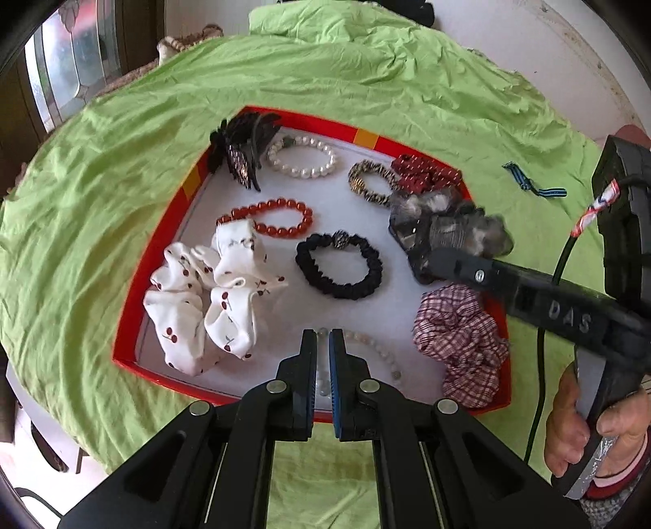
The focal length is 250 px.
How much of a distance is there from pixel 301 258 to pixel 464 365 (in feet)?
0.420

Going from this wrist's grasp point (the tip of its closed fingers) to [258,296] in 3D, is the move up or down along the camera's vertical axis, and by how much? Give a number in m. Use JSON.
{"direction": "up", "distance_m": 0.024}

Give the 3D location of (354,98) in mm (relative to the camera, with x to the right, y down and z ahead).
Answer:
(50, -278, 330)

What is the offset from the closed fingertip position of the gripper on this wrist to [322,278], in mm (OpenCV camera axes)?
(-1, -30, 32)

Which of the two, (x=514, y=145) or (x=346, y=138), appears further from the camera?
(x=514, y=145)

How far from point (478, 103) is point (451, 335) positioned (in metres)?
0.532

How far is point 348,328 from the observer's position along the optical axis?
15.6 centimetres

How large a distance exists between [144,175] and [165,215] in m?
0.089

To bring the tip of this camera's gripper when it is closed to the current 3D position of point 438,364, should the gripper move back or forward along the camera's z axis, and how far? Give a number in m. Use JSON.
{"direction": "forward", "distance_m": 0.024}

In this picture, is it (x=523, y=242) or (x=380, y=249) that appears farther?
(x=523, y=242)

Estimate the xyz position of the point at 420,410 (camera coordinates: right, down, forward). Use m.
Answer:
(0.028, 0.041, 0.061)

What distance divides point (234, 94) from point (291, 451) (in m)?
0.378

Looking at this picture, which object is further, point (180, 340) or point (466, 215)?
point (466, 215)

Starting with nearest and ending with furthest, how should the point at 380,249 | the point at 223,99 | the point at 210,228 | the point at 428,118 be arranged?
the point at 210,228 < the point at 380,249 < the point at 223,99 < the point at 428,118

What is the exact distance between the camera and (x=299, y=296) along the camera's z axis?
15.9 cm

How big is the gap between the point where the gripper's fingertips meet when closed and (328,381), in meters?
0.025

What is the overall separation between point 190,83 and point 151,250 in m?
0.346

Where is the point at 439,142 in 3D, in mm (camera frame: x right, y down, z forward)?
(182, -202, 324)

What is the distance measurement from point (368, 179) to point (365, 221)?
56 millimetres

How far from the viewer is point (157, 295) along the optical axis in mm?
111

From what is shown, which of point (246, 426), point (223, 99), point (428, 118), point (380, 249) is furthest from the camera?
point (428, 118)

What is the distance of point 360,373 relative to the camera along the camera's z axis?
3.14 inches

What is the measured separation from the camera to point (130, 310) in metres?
0.110

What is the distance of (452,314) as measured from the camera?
0.146 m

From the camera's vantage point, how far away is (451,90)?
374 mm

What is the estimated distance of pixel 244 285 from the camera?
10.6 cm

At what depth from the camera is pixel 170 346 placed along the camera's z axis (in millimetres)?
100
